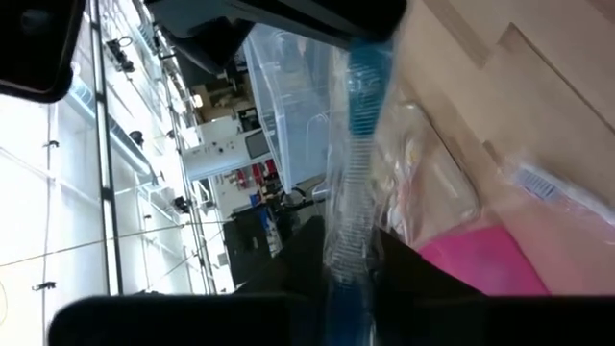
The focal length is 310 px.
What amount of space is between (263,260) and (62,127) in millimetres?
2575

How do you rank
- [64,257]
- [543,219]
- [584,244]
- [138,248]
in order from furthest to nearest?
[138,248]
[64,257]
[543,219]
[584,244]

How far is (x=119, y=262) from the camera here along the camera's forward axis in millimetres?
3276

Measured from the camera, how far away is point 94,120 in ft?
11.83

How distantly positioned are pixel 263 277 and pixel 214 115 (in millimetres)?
5213

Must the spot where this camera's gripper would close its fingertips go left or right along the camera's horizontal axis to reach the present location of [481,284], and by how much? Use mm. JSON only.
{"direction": "right", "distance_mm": 123}

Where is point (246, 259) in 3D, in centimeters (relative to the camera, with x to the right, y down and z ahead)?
(-62.3, 81.2, 304.1)

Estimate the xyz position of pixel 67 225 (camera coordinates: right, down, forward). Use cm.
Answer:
(-229.8, 46.9, 291.7)

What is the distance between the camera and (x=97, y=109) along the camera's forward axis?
3593 millimetres

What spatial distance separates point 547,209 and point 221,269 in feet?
15.08

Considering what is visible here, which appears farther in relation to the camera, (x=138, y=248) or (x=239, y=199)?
(x=239, y=199)

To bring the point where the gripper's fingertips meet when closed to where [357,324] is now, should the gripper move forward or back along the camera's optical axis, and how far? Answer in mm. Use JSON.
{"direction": "back", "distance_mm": 33}

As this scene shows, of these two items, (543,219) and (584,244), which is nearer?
(584,244)

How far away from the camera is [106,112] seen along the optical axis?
3.65 m

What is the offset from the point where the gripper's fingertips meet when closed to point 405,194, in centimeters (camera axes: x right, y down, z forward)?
(11.3, 0.5, 29.0)

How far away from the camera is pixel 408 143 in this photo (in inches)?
14.37

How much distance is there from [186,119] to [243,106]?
91.1 centimetres

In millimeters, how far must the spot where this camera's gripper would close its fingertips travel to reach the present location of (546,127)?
181

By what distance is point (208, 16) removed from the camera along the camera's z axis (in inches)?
4.27

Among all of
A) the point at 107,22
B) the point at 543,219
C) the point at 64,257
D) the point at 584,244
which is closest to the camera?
the point at 584,244

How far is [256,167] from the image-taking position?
199.25 inches

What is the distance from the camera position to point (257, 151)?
4.88 m

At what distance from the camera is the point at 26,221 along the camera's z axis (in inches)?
100.57

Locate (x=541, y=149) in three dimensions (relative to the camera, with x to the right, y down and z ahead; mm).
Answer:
(159, -18, 212)

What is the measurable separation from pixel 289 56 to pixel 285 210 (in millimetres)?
3087

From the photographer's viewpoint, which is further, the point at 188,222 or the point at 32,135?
the point at 188,222

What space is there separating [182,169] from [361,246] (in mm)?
5115
